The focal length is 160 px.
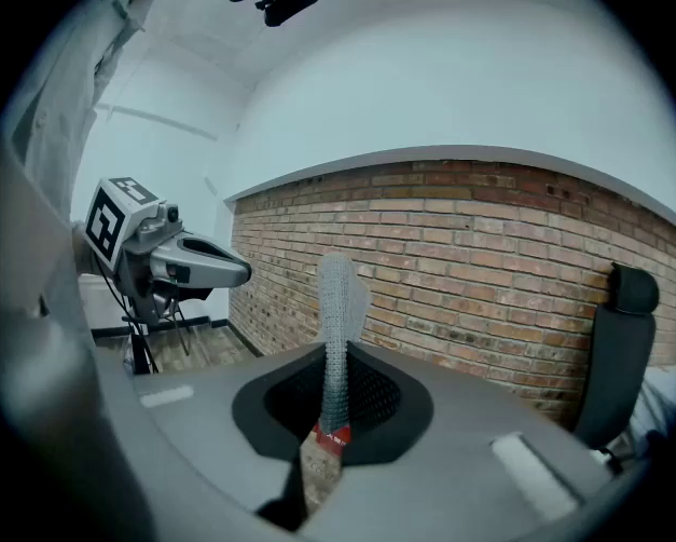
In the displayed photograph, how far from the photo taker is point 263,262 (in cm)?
120.8

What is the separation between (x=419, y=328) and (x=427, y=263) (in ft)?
0.844

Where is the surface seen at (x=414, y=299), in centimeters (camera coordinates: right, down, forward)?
(30.1, 11.4, 60.4)

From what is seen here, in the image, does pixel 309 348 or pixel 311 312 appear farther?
pixel 311 312

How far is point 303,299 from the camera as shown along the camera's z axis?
3.130 feet

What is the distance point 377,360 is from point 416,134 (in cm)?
67.5

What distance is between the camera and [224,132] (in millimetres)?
1305

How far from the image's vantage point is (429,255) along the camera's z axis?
568 mm

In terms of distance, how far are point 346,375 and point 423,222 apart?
635 millimetres

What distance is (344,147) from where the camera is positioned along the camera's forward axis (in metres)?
0.597

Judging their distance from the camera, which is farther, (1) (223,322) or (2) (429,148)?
(1) (223,322)

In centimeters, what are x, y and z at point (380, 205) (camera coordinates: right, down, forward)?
(18.6, -28.7, 67.3)

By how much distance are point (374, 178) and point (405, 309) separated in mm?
593

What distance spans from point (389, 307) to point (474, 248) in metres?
0.399

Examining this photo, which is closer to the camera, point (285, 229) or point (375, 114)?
point (375, 114)

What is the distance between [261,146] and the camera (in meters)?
1.019

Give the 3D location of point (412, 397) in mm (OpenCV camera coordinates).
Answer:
(28, 48, 50)

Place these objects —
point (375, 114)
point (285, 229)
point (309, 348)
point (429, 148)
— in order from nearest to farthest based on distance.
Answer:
point (309, 348) < point (429, 148) < point (375, 114) < point (285, 229)

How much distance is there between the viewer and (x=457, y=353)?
1.654 feet

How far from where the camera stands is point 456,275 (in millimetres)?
514

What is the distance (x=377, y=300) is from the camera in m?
0.691

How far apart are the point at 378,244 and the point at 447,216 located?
0.298m

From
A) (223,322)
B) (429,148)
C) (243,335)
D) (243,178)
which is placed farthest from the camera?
(223,322)
